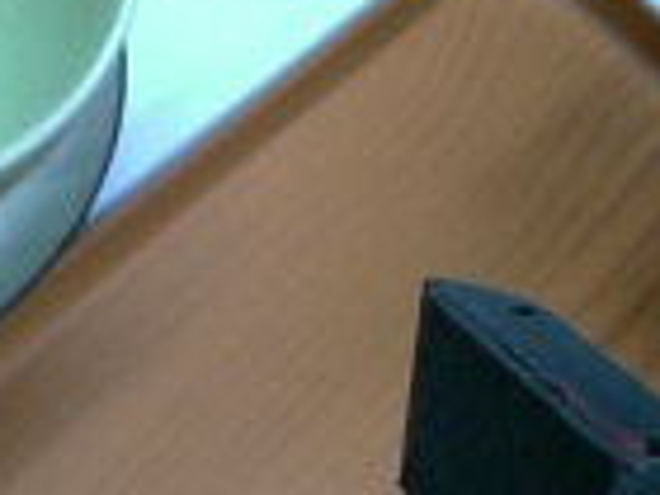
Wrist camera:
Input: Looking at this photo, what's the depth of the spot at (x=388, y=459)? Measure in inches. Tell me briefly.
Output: The spot at (x=388, y=459) has a depth from the camera of 8.9 inches.
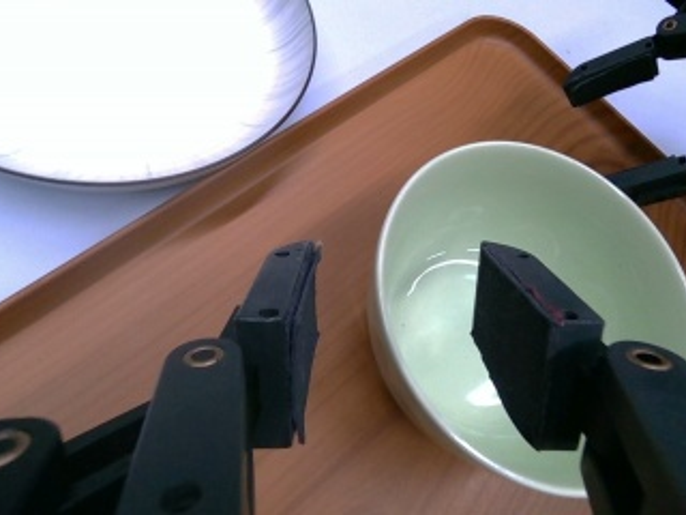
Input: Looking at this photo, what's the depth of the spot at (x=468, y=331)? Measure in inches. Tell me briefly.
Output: The spot at (x=468, y=331) has a depth from the camera of 8.2 inches.
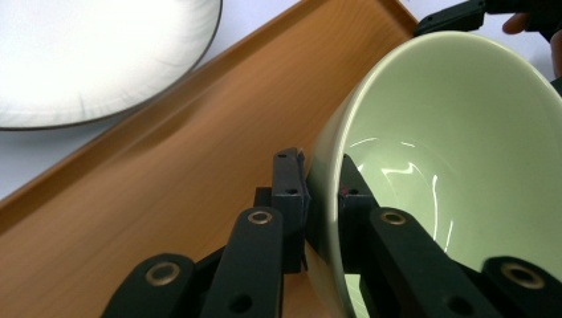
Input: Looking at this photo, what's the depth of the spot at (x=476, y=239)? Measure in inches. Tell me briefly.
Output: The spot at (x=476, y=239) has a depth from the camera of 6.3 inches.
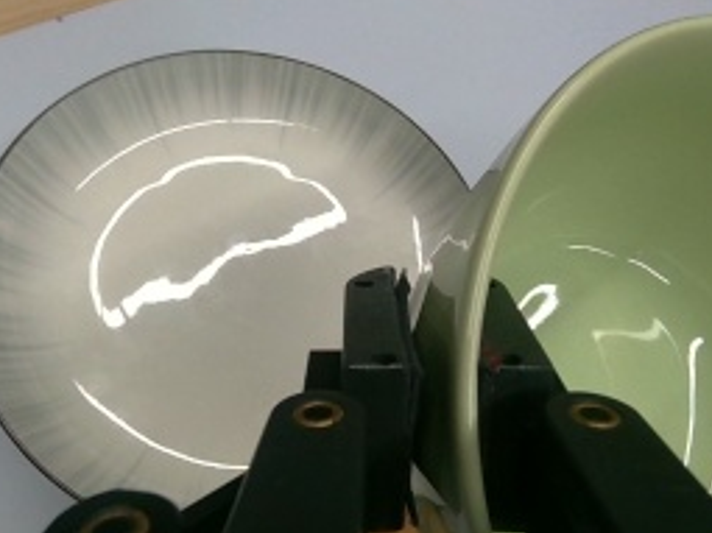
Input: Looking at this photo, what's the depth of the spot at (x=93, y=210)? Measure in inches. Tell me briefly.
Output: The spot at (x=93, y=210) has a depth from the camera of 8.7 inches.
